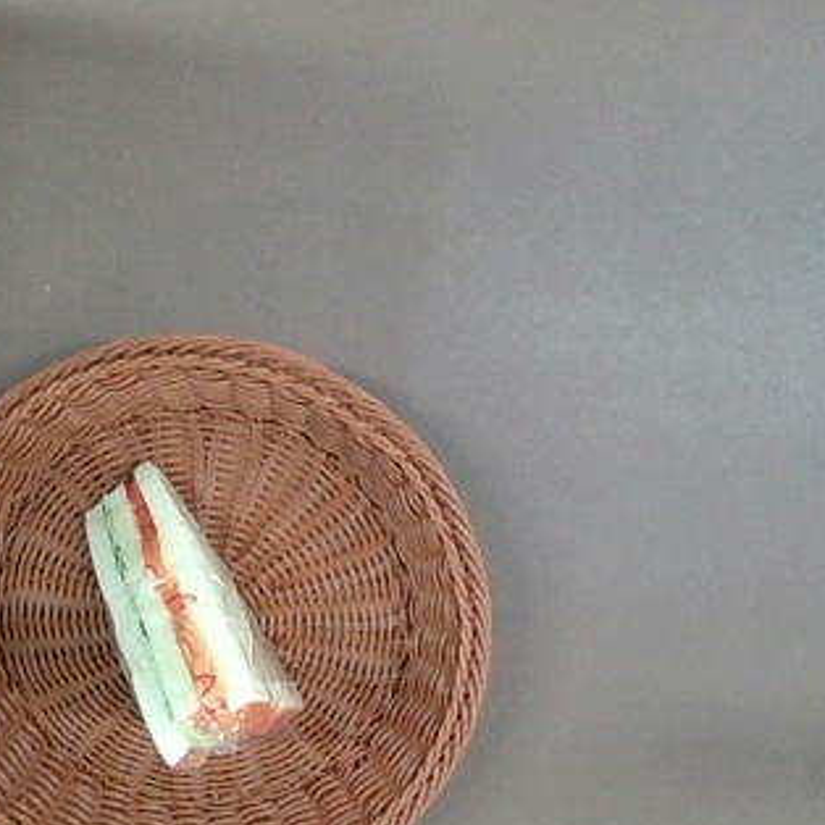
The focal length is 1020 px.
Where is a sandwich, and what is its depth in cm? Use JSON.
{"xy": [187, 629], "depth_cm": 45.4}
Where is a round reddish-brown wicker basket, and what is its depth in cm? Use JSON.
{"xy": [6, 497], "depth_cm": 51.5}
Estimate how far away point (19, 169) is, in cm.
51.6
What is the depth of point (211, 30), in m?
0.508
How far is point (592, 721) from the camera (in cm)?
57.3
